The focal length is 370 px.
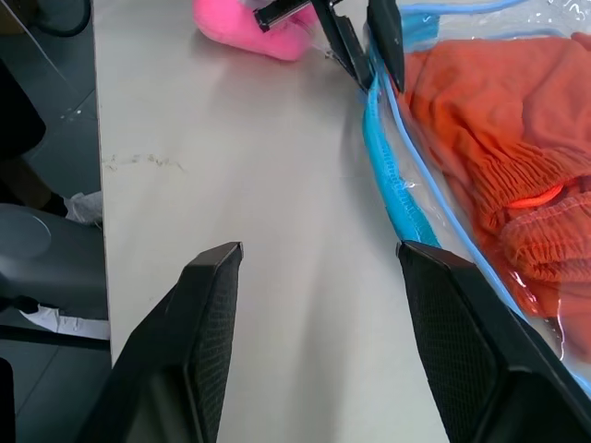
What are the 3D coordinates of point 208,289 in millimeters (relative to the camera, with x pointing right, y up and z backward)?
(-16, -13, -70)

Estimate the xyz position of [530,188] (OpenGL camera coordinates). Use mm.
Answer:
(121, 16, -181)

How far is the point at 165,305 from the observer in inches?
2.66

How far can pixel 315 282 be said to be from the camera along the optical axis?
0.641 ft

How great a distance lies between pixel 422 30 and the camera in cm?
25.7

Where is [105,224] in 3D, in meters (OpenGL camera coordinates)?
(-0.112, -0.002, -0.220)

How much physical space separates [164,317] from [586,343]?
189mm

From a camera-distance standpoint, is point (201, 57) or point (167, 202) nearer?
point (167, 202)

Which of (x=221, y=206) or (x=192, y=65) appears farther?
(x=192, y=65)

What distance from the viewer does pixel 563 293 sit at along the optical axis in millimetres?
167

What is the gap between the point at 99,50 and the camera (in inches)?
12.42

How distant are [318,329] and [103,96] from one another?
241 mm

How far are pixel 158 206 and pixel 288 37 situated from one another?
149 millimetres

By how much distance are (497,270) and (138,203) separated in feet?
0.68

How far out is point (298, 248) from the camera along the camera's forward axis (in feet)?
0.68

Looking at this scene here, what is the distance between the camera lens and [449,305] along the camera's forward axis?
71mm

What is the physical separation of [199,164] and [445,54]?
18.1 centimetres

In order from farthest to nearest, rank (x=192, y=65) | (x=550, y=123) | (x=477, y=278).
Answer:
1. (x=192, y=65)
2. (x=550, y=123)
3. (x=477, y=278)

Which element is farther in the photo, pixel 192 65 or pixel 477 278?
pixel 192 65

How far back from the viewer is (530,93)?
0.22 metres

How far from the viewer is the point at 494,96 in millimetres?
221

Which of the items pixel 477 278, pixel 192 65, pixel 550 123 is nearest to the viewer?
pixel 477 278

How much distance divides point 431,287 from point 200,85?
25.8 centimetres
